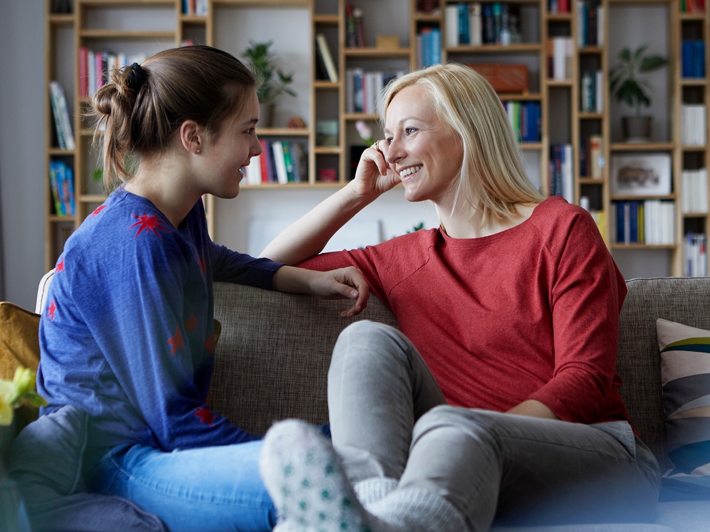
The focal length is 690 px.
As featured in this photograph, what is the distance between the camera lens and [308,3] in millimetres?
4231

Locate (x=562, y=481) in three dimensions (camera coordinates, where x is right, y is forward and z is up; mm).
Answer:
(301, 1014, -313)

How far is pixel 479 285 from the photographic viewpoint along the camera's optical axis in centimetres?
143

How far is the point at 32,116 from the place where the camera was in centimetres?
423

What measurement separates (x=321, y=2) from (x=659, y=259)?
2.71 metres

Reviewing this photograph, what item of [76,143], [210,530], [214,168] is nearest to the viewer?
[210,530]

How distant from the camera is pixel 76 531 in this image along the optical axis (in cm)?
100

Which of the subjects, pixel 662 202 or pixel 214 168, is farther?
pixel 662 202

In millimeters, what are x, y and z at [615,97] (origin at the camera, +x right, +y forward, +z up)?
(1645, 4415, 1065)

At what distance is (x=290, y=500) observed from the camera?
0.72 meters

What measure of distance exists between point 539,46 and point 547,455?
145 inches

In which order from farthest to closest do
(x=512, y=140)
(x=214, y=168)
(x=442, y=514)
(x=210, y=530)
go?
(x=512, y=140)
(x=214, y=168)
(x=210, y=530)
(x=442, y=514)

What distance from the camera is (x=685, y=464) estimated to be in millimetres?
1368

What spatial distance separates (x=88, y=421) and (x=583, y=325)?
2.78 feet

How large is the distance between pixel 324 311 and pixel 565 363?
1.87ft

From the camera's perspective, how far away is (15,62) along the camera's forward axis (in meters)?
4.21

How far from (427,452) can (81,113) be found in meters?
3.84

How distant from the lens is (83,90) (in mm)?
4175

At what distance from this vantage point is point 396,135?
1.60 m

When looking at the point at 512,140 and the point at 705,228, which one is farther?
the point at 705,228

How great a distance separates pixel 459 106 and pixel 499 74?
115 inches

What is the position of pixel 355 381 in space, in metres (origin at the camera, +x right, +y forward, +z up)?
(0.00, 1.04, -0.17)

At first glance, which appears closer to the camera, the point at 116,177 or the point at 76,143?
the point at 116,177
